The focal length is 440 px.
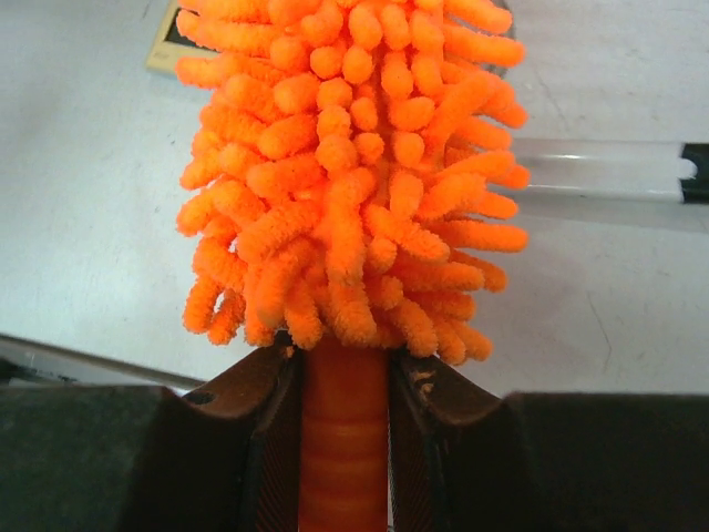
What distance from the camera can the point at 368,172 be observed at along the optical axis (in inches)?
4.12

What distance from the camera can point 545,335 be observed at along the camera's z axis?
205mm

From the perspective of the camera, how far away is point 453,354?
111 millimetres

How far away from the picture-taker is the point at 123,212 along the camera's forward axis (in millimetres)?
257

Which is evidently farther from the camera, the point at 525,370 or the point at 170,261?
the point at 170,261

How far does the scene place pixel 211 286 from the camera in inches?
4.38

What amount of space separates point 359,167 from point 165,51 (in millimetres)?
210

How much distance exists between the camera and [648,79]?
0.707 feet

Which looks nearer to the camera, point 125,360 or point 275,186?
point 275,186

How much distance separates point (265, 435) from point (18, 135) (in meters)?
0.316

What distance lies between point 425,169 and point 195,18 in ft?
0.238

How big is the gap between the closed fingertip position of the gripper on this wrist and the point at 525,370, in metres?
0.103

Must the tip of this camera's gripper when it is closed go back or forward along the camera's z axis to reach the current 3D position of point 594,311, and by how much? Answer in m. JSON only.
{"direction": "forward", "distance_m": 0.054}

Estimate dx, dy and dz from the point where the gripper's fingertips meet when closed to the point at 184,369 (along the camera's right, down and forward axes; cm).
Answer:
(-8.9, 3.6, 8.6)

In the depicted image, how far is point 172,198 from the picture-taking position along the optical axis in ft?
0.830

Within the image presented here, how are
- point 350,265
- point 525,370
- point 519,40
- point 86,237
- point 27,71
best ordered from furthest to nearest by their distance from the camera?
point 27,71
point 86,237
point 519,40
point 525,370
point 350,265

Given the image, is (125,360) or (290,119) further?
(125,360)

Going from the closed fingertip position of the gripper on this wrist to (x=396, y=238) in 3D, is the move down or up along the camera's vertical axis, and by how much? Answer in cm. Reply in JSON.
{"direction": "up", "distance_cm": 2.5}

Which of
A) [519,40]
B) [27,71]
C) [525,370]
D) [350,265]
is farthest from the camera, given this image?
[27,71]

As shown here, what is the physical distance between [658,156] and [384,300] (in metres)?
0.166

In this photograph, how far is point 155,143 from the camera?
26.1 cm

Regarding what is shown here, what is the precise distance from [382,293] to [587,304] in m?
0.143

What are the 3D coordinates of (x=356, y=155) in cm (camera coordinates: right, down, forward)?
(0.1, -2.7, 10.3)

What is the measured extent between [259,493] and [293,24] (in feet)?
0.330

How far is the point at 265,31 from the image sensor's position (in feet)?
0.349

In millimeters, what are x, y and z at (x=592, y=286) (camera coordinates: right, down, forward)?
(112, 7, 205)

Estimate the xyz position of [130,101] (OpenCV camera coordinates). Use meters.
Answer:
(-0.138, -0.104, 0.268)
